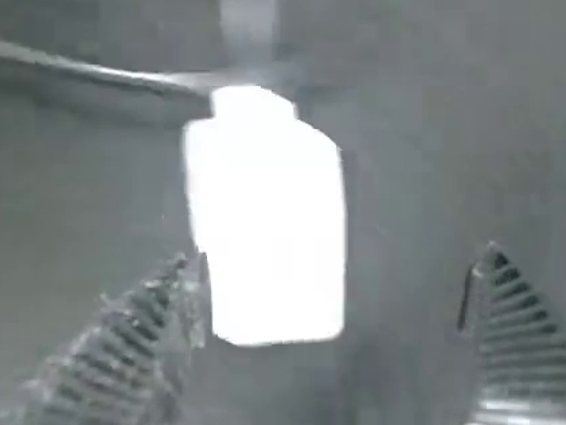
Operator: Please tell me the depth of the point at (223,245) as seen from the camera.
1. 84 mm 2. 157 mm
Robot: 2
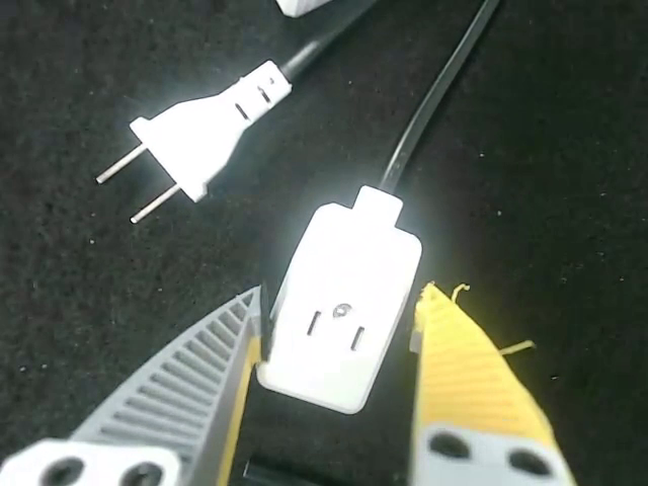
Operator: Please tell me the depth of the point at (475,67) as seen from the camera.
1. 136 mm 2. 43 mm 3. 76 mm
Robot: 1
